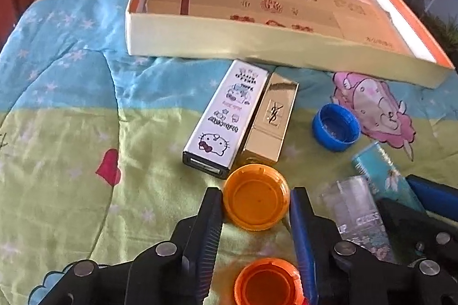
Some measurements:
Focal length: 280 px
1. If detections are sorted by top-left-origin y in descending order, which comes first, the orange cap @ <257, 198> or the blue cap @ <335, 126>?
The orange cap.
2. If a marble started at the blue cap @ <335, 126> and rolled straight toward the right edge of the photo, would it cross the photo's centre line?
No.
3. Approaching the blue cap @ <335, 126> to sweep it over to the orange cap @ <257, 198>: come at it from the right or left, in camera terms?
Right.
